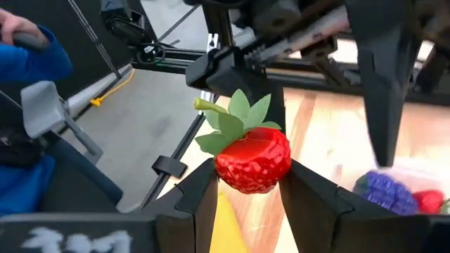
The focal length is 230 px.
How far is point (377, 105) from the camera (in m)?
0.099
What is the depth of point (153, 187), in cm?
35.6
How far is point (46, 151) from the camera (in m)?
0.818
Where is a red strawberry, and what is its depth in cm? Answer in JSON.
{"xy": [252, 162], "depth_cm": 8.6}
